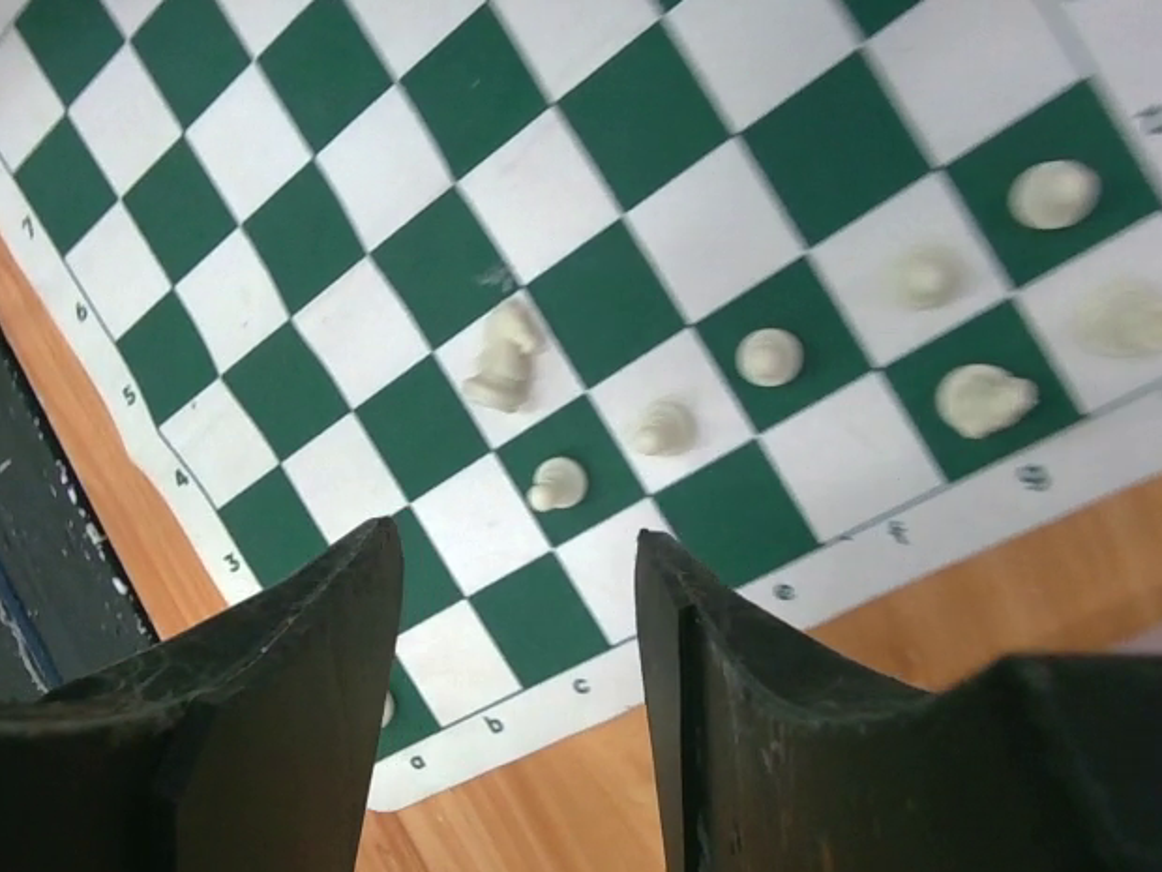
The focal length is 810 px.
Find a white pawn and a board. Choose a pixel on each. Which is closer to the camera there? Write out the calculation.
White pawn: pixel (767, 351), depth ~ 22.1 cm
Board: pixel (282, 179), depth ~ 26.3 cm
Comparison: 22.1 < 26.3
Answer: white pawn
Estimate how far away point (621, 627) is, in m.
0.257
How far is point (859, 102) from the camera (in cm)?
20.6
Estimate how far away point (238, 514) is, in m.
0.297
